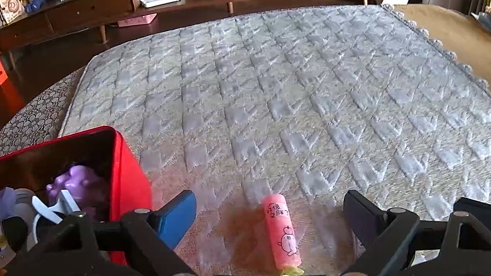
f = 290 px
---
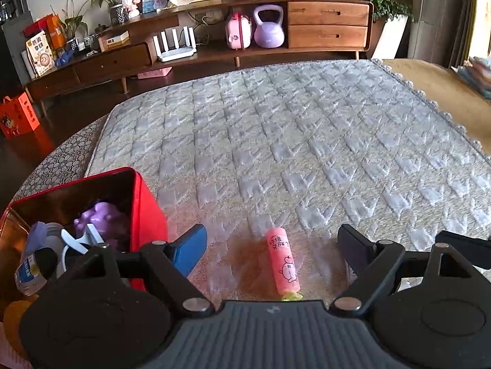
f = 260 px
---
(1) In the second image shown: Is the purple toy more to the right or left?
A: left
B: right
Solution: A
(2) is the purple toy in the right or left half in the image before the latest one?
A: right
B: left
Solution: B
